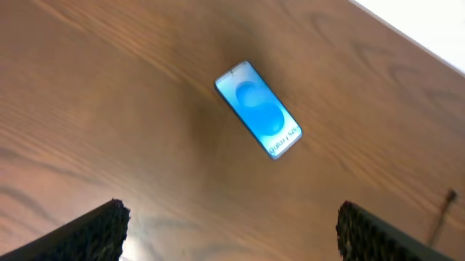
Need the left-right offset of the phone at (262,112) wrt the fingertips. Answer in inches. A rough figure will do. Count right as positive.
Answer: 2
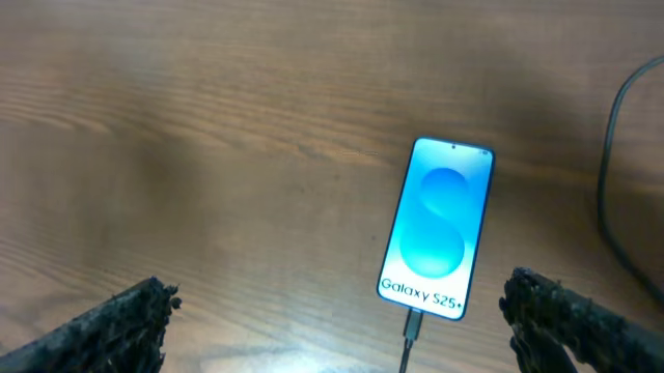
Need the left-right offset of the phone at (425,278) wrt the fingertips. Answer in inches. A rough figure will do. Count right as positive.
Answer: 3
